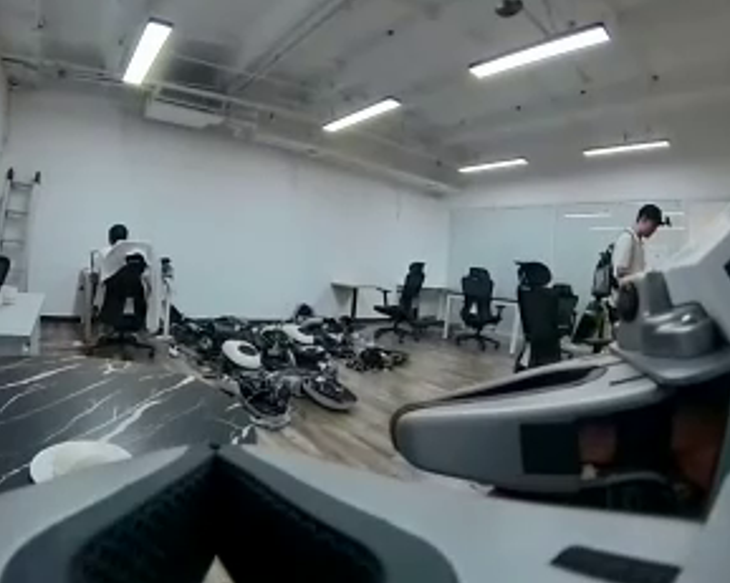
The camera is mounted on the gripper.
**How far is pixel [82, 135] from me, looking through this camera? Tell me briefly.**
Somewhere near 11.7 feet.

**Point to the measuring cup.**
I can't see the measuring cup here.

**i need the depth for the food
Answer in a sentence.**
I don't see the food anywhere in the frame.

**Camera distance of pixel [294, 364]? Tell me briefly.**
Roughly 11.8 feet from the viewpoint.

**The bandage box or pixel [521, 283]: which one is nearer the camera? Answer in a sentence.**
I can't tell, because I don't see any bandage box.

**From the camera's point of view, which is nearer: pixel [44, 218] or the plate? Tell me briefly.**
Closer: the plate

